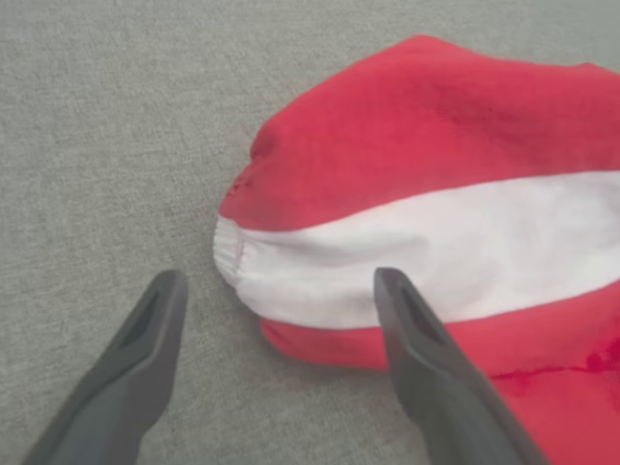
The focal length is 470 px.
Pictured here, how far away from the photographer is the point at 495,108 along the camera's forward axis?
130 millimetres

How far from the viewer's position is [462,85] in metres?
0.125

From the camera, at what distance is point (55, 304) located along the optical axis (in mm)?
128

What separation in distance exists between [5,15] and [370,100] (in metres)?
0.163

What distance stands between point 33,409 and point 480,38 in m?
0.291

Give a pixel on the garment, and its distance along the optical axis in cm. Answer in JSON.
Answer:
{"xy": [537, 132], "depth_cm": 13.6}

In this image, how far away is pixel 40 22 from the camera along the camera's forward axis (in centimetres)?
18.6

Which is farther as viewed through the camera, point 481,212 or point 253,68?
point 253,68

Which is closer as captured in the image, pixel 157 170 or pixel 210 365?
pixel 210 365

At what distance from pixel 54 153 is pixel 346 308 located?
111mm

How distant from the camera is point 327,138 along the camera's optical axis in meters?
0.113

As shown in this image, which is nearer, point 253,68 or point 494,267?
point 494,267

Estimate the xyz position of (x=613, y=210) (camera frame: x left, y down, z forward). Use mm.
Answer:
(-96, -7, 151)

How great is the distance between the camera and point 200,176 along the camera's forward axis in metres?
0.167

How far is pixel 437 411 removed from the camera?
0.075m

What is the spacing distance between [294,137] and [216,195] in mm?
62

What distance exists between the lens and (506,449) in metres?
0.064

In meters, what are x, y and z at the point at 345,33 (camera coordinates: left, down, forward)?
(-0.018, -0.102, 0.244)
